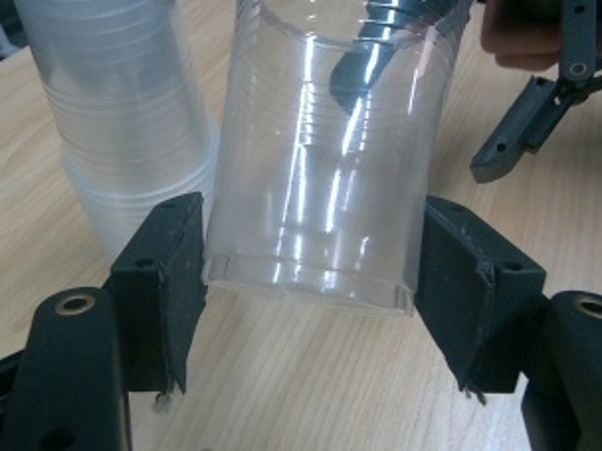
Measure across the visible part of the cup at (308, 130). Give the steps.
Real span ≈ 4.2 cm
Opposite edges: (225, 120), (431, 145)
Span in the image = sqrt((431 - 225)^2 + (145 - 120)^2) = 208 px
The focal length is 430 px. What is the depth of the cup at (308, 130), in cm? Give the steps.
Distance from the camera = focal length * real span / span in the image = 430 * 4.2 / 208 = 8.7 cm
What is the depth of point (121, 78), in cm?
14.5
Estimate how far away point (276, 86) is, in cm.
8.2
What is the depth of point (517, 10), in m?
0.210
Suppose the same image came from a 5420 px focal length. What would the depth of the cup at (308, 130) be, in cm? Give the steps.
Distance from the camera = focal length * real span / span in the image = 5420 * 4.2 / 208 = 109.4 cm
